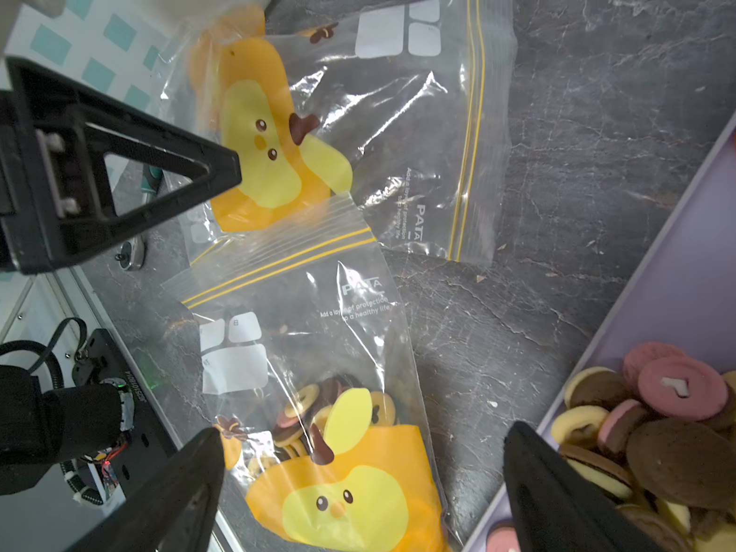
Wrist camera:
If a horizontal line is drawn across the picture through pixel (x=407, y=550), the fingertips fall above it.
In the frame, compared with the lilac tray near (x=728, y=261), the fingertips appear lower.
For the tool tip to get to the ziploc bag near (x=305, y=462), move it 32mm left, 86mm down and 55mm forward.
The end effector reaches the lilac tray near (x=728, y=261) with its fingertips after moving 193mm right, 19mm up and 89mm forward.
